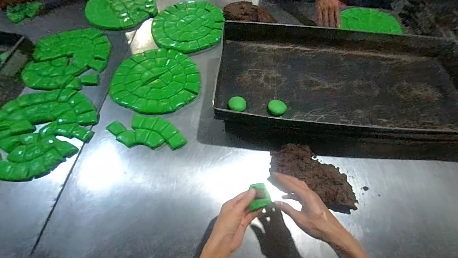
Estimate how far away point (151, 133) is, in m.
0.647
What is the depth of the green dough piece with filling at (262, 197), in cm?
46.3
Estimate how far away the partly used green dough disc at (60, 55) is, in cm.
78.1
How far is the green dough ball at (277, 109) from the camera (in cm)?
61.2
